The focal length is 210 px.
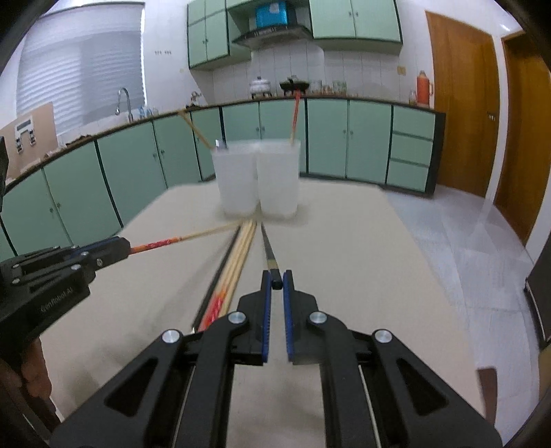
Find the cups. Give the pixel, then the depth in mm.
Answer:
(257, 179), 355 mm

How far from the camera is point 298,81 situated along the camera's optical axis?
1.676 m

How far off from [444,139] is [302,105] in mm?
1540

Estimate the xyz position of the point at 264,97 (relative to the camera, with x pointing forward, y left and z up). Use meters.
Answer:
(1.709, 0.109, 1.189)

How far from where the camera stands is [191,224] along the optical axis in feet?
1.219

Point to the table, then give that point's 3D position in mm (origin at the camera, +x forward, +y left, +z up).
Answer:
(362, 258), at (269, -116, -45)

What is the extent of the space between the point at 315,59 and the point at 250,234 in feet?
7.564

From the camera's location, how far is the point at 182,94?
195.8cm

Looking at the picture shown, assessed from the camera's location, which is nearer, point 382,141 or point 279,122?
point 382,141

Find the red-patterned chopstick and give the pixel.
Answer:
[179,240]

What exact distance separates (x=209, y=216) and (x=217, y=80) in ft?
9.146

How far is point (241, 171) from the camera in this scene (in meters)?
0.344

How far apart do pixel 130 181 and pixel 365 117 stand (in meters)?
1.874

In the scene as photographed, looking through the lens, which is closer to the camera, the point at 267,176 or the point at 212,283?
the point at 212,283

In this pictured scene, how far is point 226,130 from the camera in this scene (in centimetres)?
205.4

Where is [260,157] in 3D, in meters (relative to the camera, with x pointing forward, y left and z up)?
(0.320, 0.025, 0.107)

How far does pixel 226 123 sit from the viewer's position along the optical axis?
2.015 metres

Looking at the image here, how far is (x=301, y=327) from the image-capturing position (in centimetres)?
7.7

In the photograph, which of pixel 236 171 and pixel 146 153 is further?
pixel 146 153

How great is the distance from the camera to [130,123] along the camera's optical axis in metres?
1.113
